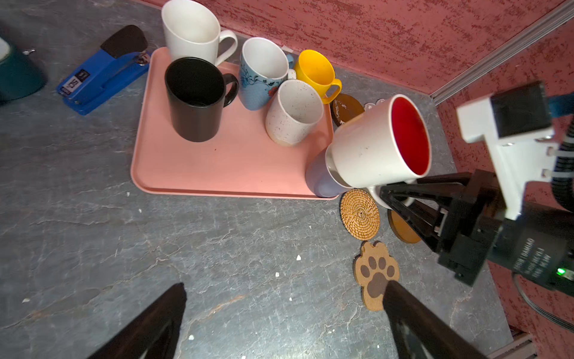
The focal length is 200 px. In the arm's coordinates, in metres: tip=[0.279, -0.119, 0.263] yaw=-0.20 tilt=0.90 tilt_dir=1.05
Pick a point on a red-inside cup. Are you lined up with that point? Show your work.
Red-inside cup: pixel (409, 131)
Where the gripper would land, going straight down: (222, 274)
Error right in the picture: about 0.181 m
Error up in the picture: about 0.151 m
Picture right, in the arm's axes = (cos(yaw), sin(yaw)) = (cos(-0.20), sin(-0.20)) = (0.980, -0.199)
Picture up, in the arm's axes = (-sin(yaw), cos(yaw)) = (0.199, 0.980)
Move = error right * picture right + error up * picture up = 0.181 * (0.980, -0.199) + 0.151 * (0.199, 0.980) = (0.207, 0.112) m
New position = tip + move = (0.279, -0.119) + (0.207, 0.112) = (0.486, -0.007) m
Distance to move = sqrt(0.207^2 + 0.112^2) = 0.235 m
Lined up (within 0.02 m)? 0.235 >= 0.02, so no
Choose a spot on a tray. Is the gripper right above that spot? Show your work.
Tray: pixel (238, 165)
Where the gripper would land, going straight down: (222, 274)
Error right in the picture: about 0.011 m
Error up in the picture: about 0.173 m
Picture right, in the arm's axes = (cos(yaw), sin(yaw)) = (cos(-0.20), sin(-0.20)) = (0.980, -0.199)
Picture up, in the arm's axes = (-sin(yaw), cos(yaw)) = (0.199, 0.980)
Move = error right * picture right + error up * picture up = 0.011 * (0.980, -0.199) + 0.173 * (0.199, 0.980) = (0.045, 0.167) m
New position = tip + move = (0.279, -0.119) + (0.045, 0.167) = (0.324, 0.048) m
Distance to move = sqrt(0.045^2 + 0.167^2) = 0.173 m
Lined up (within 0.02 m)? 0.173 >= 0.02, so no
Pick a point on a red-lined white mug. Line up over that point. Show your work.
Red-lined white mug: pixel (381, 144)
Where the gripper would land, going straight down: (222, 274)
Error right in the picture: about 0.115 m
Error up in the picture: about 0.113 m
Picture right, in the arm's axes = (cos(yaw), sin(yaw)) = (cos(-0.20), sin(-0.20)) = (0.980, -0.199)
Picture up, in the arm's axes = (-sin(yaw), cos(yaw)) = (0.199, 0.980)
Move = error right * picture right + error up * picture up = 0.115 * (0.980, -0.199) + 0.113 * (0.199, 0.980) = (0.135, 0.088) m
New position = tip + move = (0.279, -0.119) + (0.135, 0.088) = (0.414, -0.031) m
Distance to move = sqrt(0.135^2 + 0.088^2) = 0.161 m
Lined up to begin with (within 0.02 m)? 0.161 >= 0.02, so no
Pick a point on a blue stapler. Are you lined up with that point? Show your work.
Blue stapler: pixel (118, 64)
Where the gripper would land, going straight down: (222, 274)
Error right in the picture: about -0.190 m
Error up in the picture: about 0.286 m
Picture right, in the arm's axes = (cos(yaw), sin(yaw)) = (cos(-0.20), sin(-0.20)) = (0.980, -0.199)
Picture up, in the arm's axes = (-sin(yaw), cos(yaw)) = (0.199, 0.980)
Move = error right * picture right + error up * picture up = -0.190 * (0.980, -0.199) + 0.286 * (0.199, 0.980) = (-0.129, 0.318) m
New position = tip + move = (0.279, -0.119) + (-0.129, 0.318) = (0.150, 0.199) m
Distance to move = sqrt((-0.129)^2 + 0.318^2) = 0.343 m
Lined up (within 0.02 m)? 0.343 >= 0.02, so no
